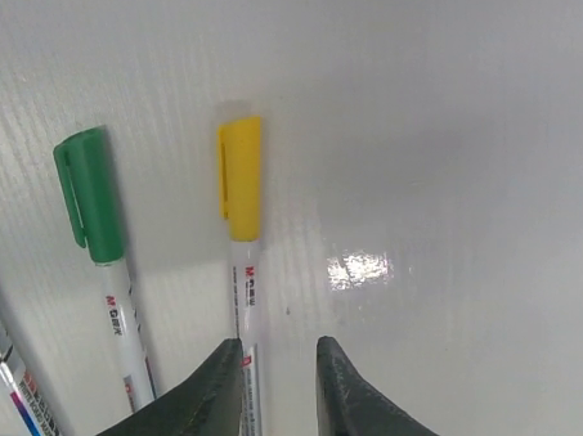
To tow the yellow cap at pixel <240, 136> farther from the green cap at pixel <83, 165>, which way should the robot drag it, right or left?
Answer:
right
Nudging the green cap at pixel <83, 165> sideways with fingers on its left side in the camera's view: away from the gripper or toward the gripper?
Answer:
toward the gripper
